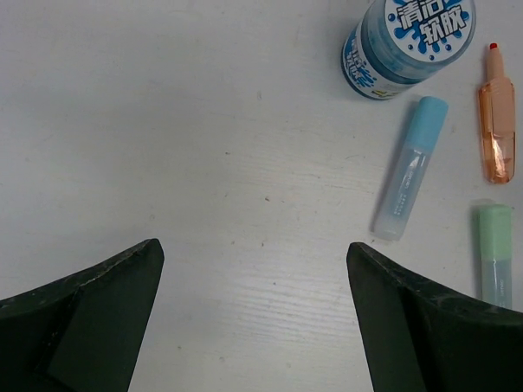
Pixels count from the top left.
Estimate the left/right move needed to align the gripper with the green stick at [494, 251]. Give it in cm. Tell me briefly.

Approximately 19.4 cm right.

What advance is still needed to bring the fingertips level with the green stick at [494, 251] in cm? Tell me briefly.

Around 7.0 cm forward.

